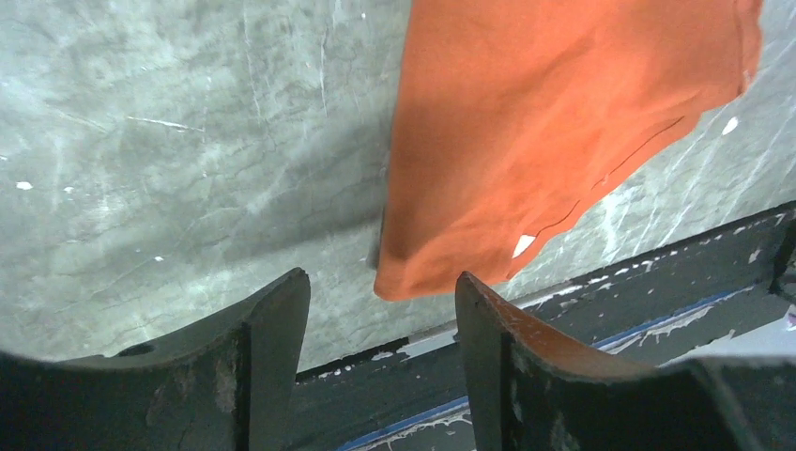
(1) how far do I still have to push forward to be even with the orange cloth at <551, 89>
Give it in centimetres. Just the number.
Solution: 6.5
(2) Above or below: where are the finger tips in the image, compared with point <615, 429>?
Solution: above
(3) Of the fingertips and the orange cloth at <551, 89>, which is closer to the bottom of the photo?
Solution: the fingertips
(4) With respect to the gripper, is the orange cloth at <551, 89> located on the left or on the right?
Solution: right
